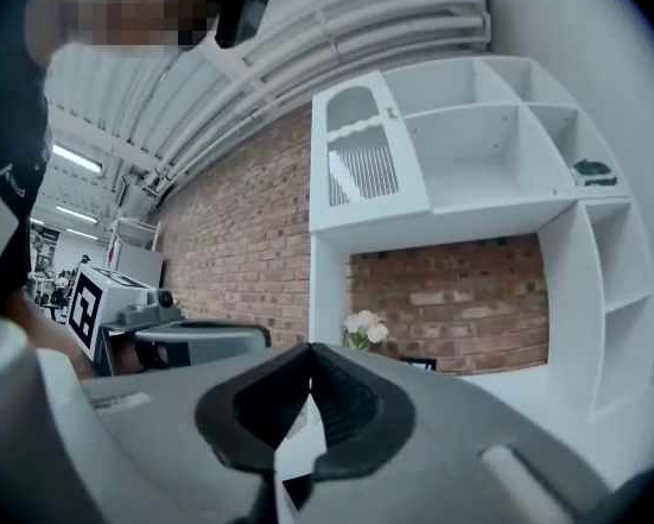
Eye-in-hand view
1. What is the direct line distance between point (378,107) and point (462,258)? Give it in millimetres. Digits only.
601
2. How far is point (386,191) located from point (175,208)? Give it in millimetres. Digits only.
2785
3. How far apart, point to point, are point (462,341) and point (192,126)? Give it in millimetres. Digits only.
2398
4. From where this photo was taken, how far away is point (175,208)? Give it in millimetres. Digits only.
1950
